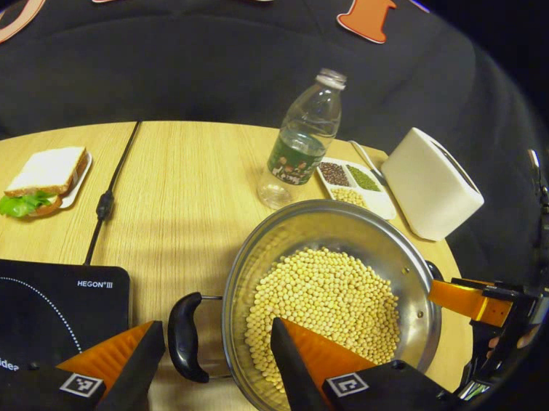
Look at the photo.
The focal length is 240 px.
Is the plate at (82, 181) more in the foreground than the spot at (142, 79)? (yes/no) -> yes
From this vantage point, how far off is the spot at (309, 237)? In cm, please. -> around 27.8 cm
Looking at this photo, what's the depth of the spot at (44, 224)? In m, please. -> around 0.196 m
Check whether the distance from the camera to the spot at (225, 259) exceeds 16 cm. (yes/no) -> yes
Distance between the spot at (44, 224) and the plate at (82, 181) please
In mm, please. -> around 94 mm
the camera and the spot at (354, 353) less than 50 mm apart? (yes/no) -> no
